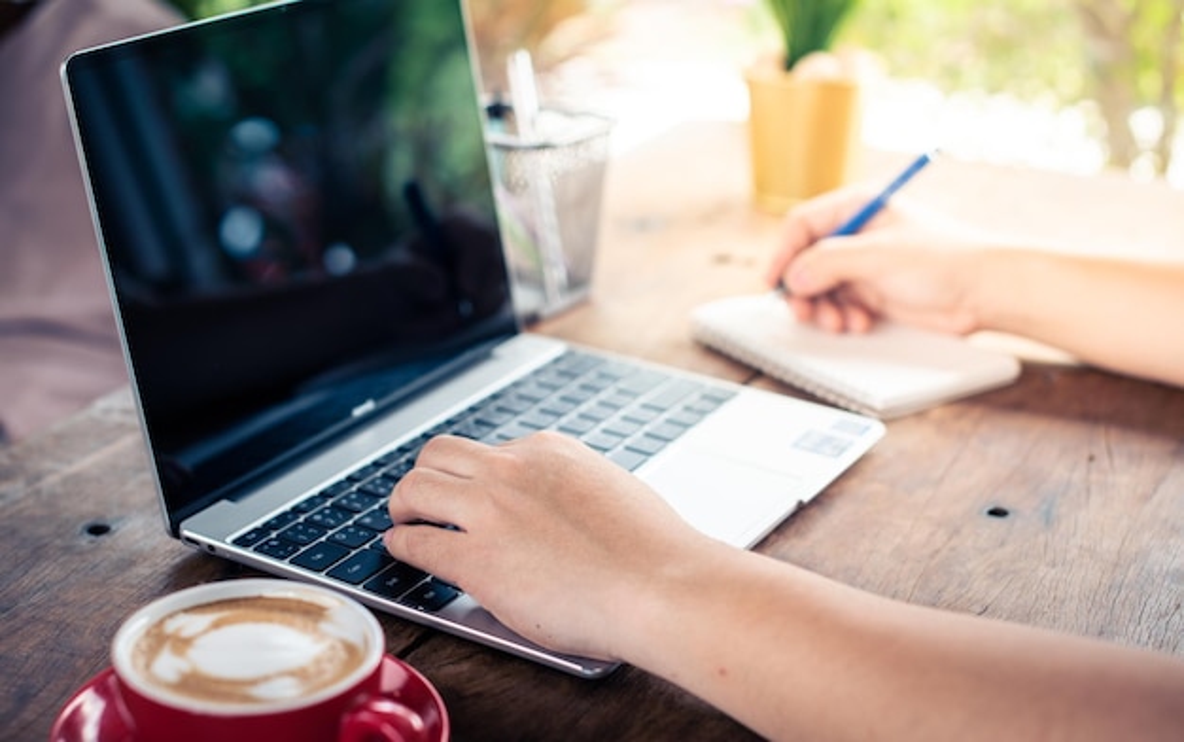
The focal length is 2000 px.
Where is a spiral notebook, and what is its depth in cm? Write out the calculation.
Location: (850, 358)
Edge pixels: (691, 328), (1009, 381)
Size in the image = sqrt((1009 - 691)^2 + (381 - 328)^2) = 322 px
Real size: about 17.9 cm
Depth = focal length * real size / size in the image = 2000 * 17.9 / 322 = 111.2 cm
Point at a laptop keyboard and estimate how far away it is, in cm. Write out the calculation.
Location: (502, 415)
Edge pixels: (256, 551), (725, 388)
Size in the image = sqrt((725 - 256)^2 + (551 - 388)^2) = 497 px
Real size: about 25.6 cm
Depth = focal length * real size / size in the image = 2000 * 25.6 / 497 = 103.0 cm
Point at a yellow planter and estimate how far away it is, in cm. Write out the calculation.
Location: (800, 135)
Edge pixels: (789, 207), (808, 78)
Size in the image = sqrt((808 - 789)^2 + (207 - 78)^2) = 130 px
Real size: about 8.7 cm
Depth = focal length * real size / size in the image = 2000 * 8.7 / 130 = 133.8 cm
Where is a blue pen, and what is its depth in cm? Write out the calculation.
Location: (876, 201)
Edge pixels: (778, 292), (935, 150)
Size in the image = sqrt((935 - 778)^2 + (292 - 150)^2) = 212 px
Real size: about 12.5 cm
Depth = focal length * real size / size in the image = 2000 * 12.5 / 212 = 117.9 cm
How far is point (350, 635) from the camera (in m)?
0.79
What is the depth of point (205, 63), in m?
0.96
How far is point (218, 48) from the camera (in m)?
0.96
